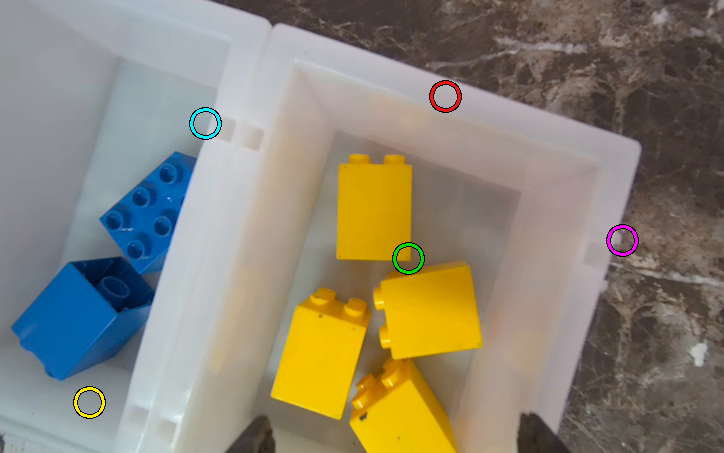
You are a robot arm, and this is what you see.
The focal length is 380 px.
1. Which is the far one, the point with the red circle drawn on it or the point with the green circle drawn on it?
the point with the green circle drawn on it
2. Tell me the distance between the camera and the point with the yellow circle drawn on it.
17.9 cm
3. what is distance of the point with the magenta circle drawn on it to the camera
18.1 cm
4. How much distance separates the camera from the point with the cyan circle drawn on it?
20.4 cm
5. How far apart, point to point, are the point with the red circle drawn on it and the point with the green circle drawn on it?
6.8 cm
